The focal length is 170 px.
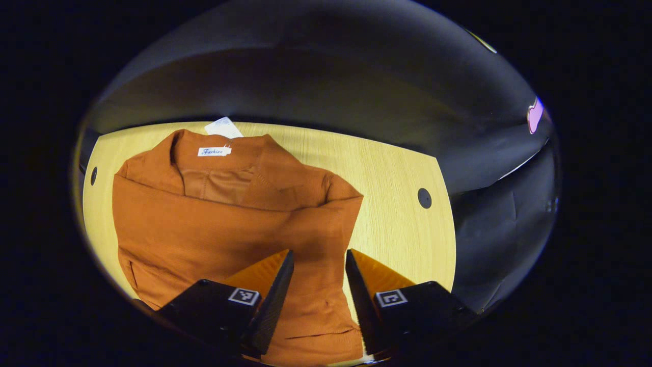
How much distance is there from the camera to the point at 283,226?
0.257 metres

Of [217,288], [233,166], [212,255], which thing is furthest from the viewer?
[233,166]

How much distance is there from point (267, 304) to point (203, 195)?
264mm

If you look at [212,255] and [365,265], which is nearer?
[365,265]

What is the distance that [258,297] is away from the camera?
0.062m

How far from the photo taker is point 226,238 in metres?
0.217

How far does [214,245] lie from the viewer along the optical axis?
0.668 feet

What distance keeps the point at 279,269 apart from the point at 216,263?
6.88 inches

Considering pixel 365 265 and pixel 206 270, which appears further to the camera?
pixel 206 270

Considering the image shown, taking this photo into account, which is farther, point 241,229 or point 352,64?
point 241,229

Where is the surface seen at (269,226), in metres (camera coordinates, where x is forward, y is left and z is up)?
(0.249, 0.090, -0.073)

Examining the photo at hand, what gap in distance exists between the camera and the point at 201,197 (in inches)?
9.22

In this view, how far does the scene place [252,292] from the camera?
2.52 inches

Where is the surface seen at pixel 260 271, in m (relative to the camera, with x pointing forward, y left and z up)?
(0.100, 0.048, -0.071)

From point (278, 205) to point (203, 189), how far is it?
0.149 metres

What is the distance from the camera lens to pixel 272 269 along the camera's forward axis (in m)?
0.106

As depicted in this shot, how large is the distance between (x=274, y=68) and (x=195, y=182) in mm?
260

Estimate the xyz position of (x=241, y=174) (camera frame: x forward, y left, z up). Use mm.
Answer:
(270, 152, 28)

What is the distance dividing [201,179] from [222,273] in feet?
0.638

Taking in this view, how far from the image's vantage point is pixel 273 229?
9.83 inches

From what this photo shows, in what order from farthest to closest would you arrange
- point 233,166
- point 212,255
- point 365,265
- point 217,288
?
point 233,166 > point 212,255 > point 365,265 > point 217,288

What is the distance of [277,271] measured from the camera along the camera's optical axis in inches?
4.06

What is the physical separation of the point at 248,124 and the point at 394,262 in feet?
1.591
